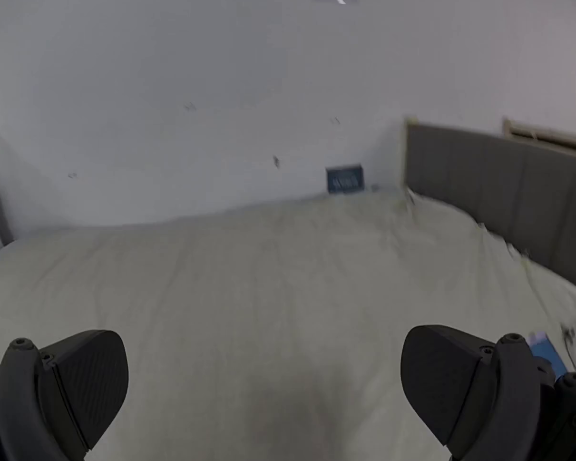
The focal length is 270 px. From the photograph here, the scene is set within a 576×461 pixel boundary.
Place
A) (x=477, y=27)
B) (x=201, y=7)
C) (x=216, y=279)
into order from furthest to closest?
1. (x=477, y=27)
2. (x=201, y=7)
3. (x=216, y=279)

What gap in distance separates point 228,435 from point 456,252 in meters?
0.645

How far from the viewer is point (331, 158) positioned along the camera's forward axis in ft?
3.820

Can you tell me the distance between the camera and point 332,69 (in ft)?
3.289

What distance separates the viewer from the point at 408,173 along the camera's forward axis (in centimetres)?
110.3

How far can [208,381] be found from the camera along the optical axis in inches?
15.62

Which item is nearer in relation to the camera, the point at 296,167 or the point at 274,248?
the point at 274,248

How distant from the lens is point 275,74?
980mm

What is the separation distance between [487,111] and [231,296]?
1.615 m

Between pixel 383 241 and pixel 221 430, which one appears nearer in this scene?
pixel 221 430

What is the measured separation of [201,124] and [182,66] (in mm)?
264

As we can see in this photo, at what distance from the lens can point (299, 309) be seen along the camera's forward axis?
21.43 inches

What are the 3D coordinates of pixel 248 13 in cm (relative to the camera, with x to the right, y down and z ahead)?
(-14.5, -87.8, 85.3)

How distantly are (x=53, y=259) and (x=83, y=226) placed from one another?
384 mm

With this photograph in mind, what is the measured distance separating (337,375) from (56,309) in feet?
2.260

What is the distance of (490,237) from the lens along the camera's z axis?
613 millimetres

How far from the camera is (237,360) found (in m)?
0.438

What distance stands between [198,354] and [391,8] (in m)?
1.470

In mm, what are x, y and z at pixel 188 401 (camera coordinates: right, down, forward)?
(-150, 276, 360)

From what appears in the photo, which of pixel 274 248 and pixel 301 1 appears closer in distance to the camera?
pixel 274 248

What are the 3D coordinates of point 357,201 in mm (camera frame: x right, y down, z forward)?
(274, -110, 1034)

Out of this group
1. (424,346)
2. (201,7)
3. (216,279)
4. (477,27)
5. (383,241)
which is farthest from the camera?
(477,27)

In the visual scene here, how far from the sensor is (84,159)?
3.205ft
